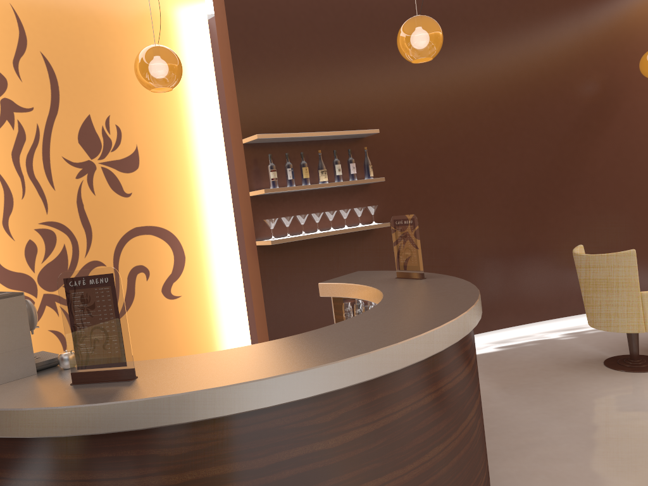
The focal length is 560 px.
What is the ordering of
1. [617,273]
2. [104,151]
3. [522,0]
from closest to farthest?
1. [617,273]
2. [104,151]
3. [522,0]

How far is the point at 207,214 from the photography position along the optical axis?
17.5 feet

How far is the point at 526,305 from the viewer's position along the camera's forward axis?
19.9ft

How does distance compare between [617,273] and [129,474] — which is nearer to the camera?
[129,474]

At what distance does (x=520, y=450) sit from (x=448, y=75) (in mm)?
3764

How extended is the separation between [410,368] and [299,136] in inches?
117

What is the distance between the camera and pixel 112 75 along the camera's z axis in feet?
15.6

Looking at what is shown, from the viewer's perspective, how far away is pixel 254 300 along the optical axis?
4956 millimetres

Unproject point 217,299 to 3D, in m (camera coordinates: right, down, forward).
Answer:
(-1.02, 0.54, 5.38)

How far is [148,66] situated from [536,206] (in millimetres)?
4316

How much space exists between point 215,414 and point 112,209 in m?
3.34

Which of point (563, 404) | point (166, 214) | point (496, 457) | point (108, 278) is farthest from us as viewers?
point (166, 214)

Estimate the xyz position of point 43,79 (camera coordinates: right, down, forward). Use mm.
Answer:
(-2179, -1273, 4366)

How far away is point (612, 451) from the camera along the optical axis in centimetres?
330

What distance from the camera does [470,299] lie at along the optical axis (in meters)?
2.73

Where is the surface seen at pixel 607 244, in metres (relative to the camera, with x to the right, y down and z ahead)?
(3.13, 0.02, 6.21)

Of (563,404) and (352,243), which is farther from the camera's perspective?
(352,243)

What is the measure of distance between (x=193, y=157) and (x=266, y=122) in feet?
2.82

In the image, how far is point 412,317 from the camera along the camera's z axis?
2.48 meters

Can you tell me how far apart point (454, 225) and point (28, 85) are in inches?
159

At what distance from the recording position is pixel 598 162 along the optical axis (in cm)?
615

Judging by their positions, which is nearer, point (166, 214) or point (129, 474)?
point (129, 474)

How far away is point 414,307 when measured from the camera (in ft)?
8.86
